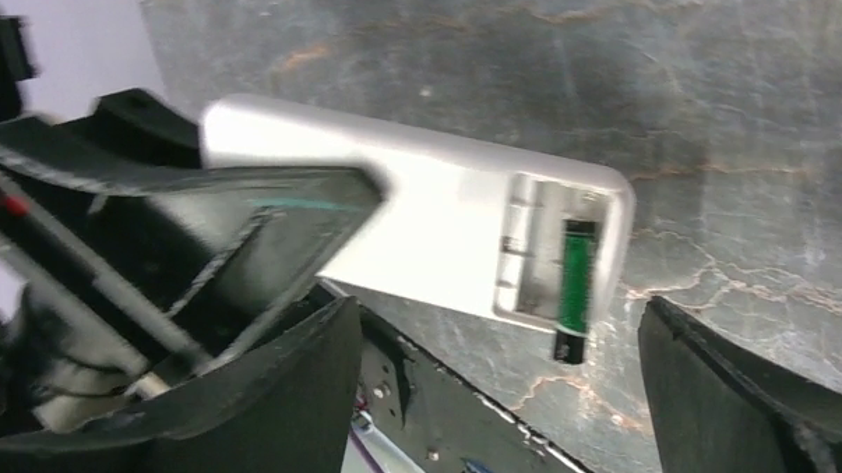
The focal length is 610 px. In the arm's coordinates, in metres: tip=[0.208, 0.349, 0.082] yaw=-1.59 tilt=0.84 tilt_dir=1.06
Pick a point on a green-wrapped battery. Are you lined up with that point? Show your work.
Green-wrapped battery: at (577, 228)
Where the gripper would land if it went straight down: (590, 254)
Error right in the image ≈ -0.005 m
Error up in the image ≈ 0.006 m
Image right, in the arm's axes = (cos(yaw), sin(yaw)) = (cos(-1.59), sin(-1.59)) = (-0.019, -1.000)
Image up, in the arm's axes = (-sin(yaw), cos(yaw)) = (1.000, -0.019)
Move = error right * image right + error up * image up = -0.005 * (-0.019, -1.000) + 0.006 * (1.000, -0.019) = (0.006, 0.005) m
Goal = tip + move = (0.208, 0.349) + (0.006, 0.005) = (0.214, 0.354) m
Distance to move = sqrt(0.006^2 + 0.005^2) = 0.008 m
Lined up (within 0.02 m)? 0.008 < 0.02, so yes
